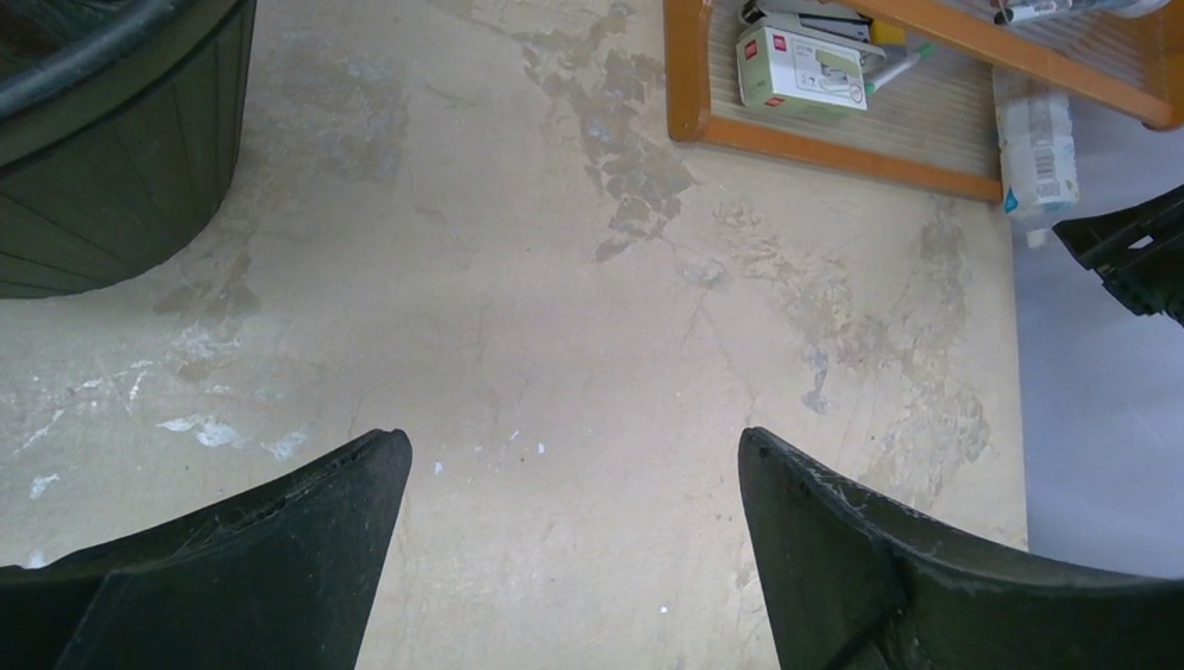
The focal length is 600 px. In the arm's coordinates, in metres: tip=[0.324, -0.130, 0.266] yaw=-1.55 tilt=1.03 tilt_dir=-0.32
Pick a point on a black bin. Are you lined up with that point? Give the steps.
Black bin: at (120, 69)
Spot straight below the gripper: (386, 415)
Gap right in the image: about -0.090 m
Gap up in the image: about 0.063 m
Image right, in the arm's axes = (cos(yaw), sin(yaw)) = (cos(-1.55), sin(-1.55)) = (0.021, -1.000)
Image up, in the arm's axes = (-sin(yaw), cos(yaw)) = (1.000, 0.021)
Move = gap right * image right + gap up * image up = -0.090 * (0.021, -1.000) + 0.063 * (1.000, 0.021) = (0.061, 0.091) m
New position = tip + move = (0.324, -0.130) + (0.061, 0.091) = (0.385, -0.039) m
Length of the move = sqrt(0.061^2 + 0.091^2) = 0.110 m
Lined up (within 0.02 m)? 0.110 >= 0.02, so no
